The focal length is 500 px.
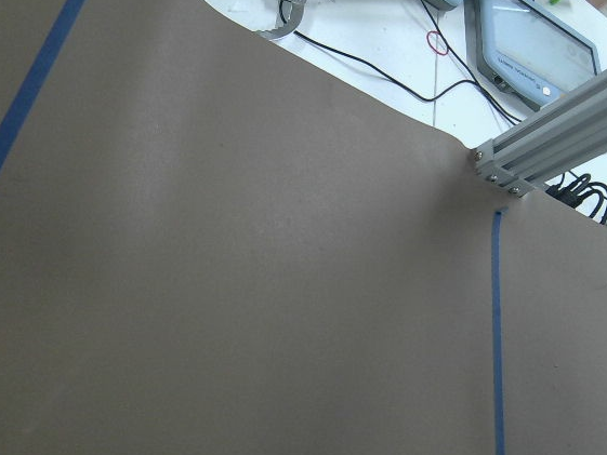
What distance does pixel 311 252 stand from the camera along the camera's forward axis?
0.37 meters

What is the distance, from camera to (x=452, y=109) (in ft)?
2.29

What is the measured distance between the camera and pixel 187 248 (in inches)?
12.82

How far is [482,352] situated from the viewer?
16.47 inches

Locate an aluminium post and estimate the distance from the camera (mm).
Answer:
(579, 129), 416 mm

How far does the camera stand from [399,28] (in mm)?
705

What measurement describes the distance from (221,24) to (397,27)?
0.38 m

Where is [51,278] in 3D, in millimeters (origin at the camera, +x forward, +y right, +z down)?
(281, -139, 28)

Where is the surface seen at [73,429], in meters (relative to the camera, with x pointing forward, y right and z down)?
(0.260, -0.119, 0.104)

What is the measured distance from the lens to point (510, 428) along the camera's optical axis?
1.327 feet

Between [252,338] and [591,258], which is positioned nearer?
[252,338]

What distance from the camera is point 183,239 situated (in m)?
0.33

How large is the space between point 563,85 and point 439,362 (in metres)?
0.64

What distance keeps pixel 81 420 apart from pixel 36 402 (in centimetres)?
2.4

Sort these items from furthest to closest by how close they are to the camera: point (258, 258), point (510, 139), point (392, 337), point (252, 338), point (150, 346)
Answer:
point (510, 139) → point (392, 337) → point (258, 258) → point (252, 338) → point (150, 346)

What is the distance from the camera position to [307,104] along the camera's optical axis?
1.382 feet

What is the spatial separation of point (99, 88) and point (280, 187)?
5.45 inches

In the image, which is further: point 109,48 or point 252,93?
point 252,93
